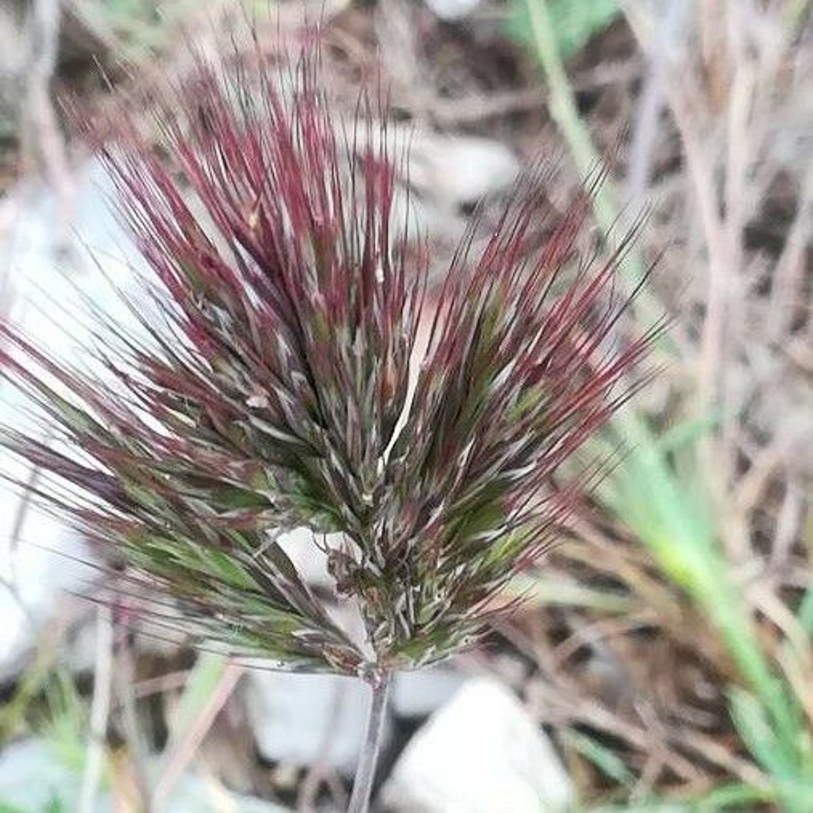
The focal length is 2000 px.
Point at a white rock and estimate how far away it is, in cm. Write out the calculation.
Location: (308, 719)
Endpoints: (246, 701), (364, 732)
Apparent span = sqrt((364 - 246)^2 + (732 - 701)^2) = 122 px
Real span ≈ 2.2 cm
Distance from the camera = focal length * real span / apparent span = 2000 * 2.2 / 122 = 36.1 cm
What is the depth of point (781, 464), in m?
0.383
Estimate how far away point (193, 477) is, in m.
0.231
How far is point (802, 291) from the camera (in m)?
0.405
